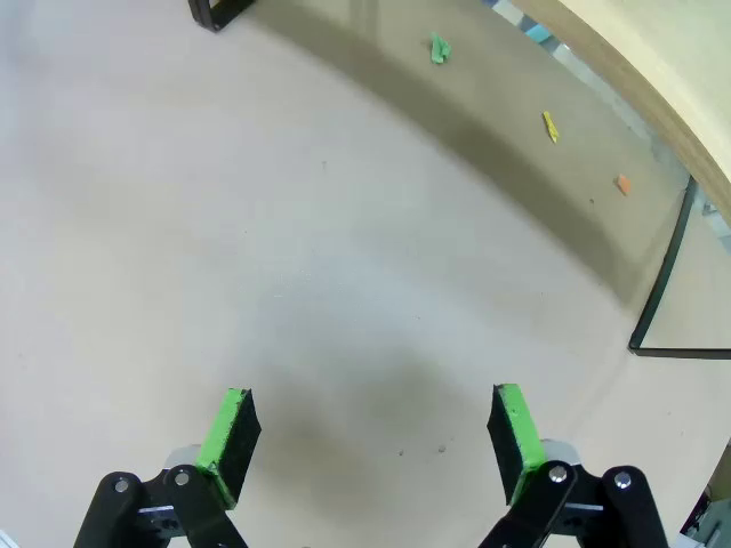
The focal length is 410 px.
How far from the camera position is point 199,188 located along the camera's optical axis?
23.9 centimetres

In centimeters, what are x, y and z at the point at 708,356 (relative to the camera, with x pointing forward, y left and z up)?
(18.7, -21.2, -4.6)

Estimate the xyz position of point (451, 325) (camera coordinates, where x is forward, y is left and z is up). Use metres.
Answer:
(0.252, -0.053, -0.028)

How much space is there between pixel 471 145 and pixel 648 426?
0.26 m

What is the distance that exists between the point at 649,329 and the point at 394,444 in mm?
218

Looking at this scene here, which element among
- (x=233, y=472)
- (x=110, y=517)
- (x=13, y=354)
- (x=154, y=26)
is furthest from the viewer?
(x=154, y=26)

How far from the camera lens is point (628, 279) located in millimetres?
273

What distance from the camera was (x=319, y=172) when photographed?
25.0 centimetres

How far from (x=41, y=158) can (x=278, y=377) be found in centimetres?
23.8

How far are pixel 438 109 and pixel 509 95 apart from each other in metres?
0.06

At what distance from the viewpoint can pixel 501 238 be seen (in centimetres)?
26.2

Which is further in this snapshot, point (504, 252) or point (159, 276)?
point (504, 252)

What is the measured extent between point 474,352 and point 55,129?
1.113ft

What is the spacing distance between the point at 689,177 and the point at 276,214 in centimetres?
37.2

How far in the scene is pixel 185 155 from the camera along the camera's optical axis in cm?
24.0

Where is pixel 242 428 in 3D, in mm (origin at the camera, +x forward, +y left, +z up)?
(120, 39, -46)

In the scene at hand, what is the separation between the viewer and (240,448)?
0.375 ft

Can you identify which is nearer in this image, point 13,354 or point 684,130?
point 684,130

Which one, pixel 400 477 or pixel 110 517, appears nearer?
pixel 110 517

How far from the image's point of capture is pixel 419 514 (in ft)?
0.78

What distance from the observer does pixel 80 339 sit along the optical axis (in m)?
0.22

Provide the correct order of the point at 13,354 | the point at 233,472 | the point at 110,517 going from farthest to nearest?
1. the point at 13,354
2. the point at 233,472
3. the point at 110,517

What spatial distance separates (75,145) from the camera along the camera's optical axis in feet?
0.75
